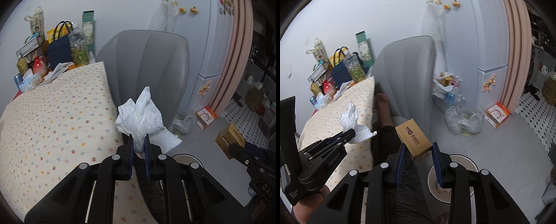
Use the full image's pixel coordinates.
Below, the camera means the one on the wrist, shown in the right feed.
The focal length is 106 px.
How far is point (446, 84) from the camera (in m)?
1.055
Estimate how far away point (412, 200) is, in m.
0.256
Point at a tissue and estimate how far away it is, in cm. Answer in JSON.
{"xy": [354, 121], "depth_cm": 18.1}
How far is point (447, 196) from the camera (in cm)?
51.3
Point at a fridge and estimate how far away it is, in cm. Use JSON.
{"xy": [492, 51], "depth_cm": 52.0}
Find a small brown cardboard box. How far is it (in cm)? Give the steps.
Pixel: (414, 138)
Endpoints: (405, 145), (424, 133)
Span in the image = sqrt((424 - 405)^2 + (145 - 133)^2) = 22 px
Actual span ≈ 2.5 cm
Distance = focal length * actual span / span in the image = 106 * 2.5 / 22 = 12.0 cm
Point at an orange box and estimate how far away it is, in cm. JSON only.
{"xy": [498, 113], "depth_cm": 88.1}
